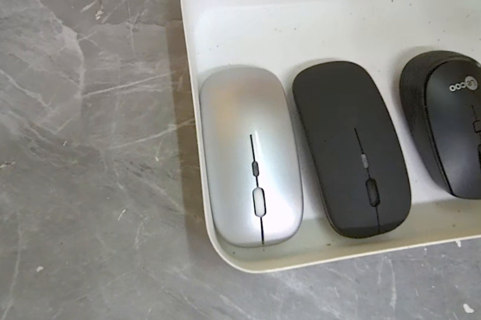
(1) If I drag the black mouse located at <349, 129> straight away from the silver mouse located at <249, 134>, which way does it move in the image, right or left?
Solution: Right.
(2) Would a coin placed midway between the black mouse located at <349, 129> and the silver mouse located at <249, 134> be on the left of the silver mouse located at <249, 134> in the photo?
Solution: No.
